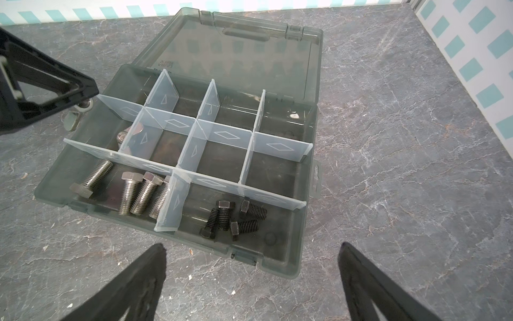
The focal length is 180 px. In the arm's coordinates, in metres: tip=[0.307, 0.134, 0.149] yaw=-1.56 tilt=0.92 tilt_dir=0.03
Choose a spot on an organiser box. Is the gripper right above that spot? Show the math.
Organiser box: pixel (219, 164)
Going straight down, the gripper lands at: (253, 251)
Offset right in the picture: about -0.048 m
Offset up in the picture: about 0.107 m
Picture right, in the arm's axes = (cos(yaw), sin(yaw)) = (cos(-1.56), sin(-1.56)) = (0.011, -1.000)
Picture up, in the arm's axes = (-sin(yaw), cos(yaw)) = (1.000, 0.011)
Move = offset right * picture right + offset up * picture up = -0.048 * (0.011, -1.000) + 0.107 * (1.000, 0.011) = (0.106, 0.049) m
Target = tip + move = (0.307, 0.134) + (0.106, 0.049) = (0.413, 0.183) m
Length of the move = sqrt(0.106^2 + 0.049^2) = 0.117 m
Lined up (within 0.02 m)? 0.117 >= 0.02, so no
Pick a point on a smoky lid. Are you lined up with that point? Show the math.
Smoky lid: pixel (236, 58)
Going straight down, the gripper lands at: (253, 251)
Offset right in the picture: about -0.029 m
Offset up in the picture: about 0.306 m
Picture right, in the arm's axes = (cos(yaw), sin(yaw)) = (cos(-1.56), sin(-1.56)) = (0.011, -1.000)
Picture up, in the arm's axes = (-sin(yaw), cos(yaw)) = (1.000, 0.011)
Move = offset right * picture right + offset up * picture up = -0.029 * (0.011, -1.000) + 0.306 * (1.000, 0.011) = (0.306, 0.032) m
Target = tip + move = (0.307, 0.134) + (0.306, 0.032) = (0.613, 0.166) m
Length of the move = sqrt(0.306^2 + 0.032^2) = 0.308 m
Lined up (within 0.02 m)? 0.308 >= 0.02, so no
